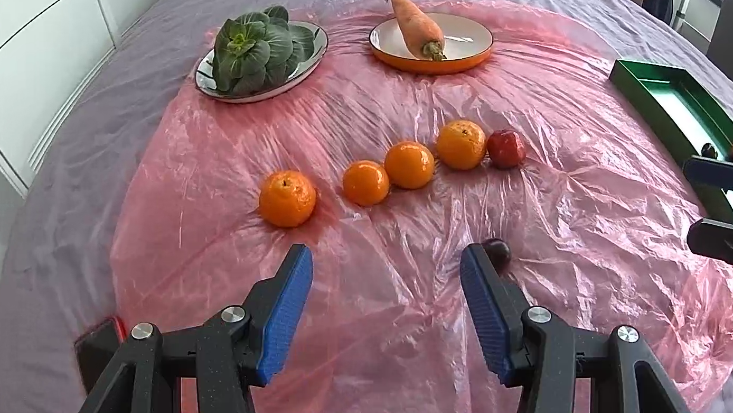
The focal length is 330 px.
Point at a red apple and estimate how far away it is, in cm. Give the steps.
Pixel: (506, 147)
Edge pixels: (502, 130), (511, 167)
Span in pixels = sqrt((511 - 502)**2 + (167 - 130)**2) = 38 px
True span ~ 3.3 cm
Depth = focal length * true span / span in pixels = 330 * 3.3 / 38 = 28.7 cm
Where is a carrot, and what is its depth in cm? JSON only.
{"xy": [421, 33], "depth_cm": 37.2}
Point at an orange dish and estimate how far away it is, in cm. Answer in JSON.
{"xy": [468, 43], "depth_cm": 41.9}
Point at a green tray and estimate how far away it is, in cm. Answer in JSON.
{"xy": [650, 83], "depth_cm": 38.0}
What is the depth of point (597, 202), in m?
0.23
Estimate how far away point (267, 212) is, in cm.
23.3
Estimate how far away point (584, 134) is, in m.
0.29
